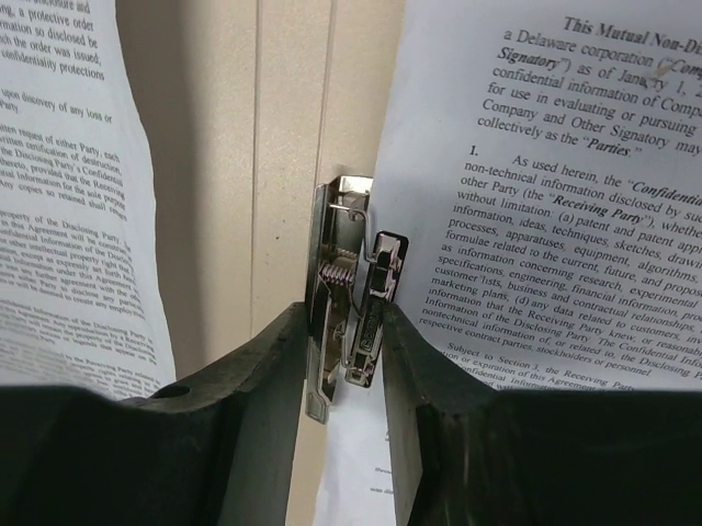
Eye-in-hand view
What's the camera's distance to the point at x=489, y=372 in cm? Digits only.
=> 15.8
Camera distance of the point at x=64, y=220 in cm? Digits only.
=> 16.4
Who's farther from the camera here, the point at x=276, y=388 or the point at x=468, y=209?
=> point at x=468, y=209
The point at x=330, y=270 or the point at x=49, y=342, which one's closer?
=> point at x=330, y=270
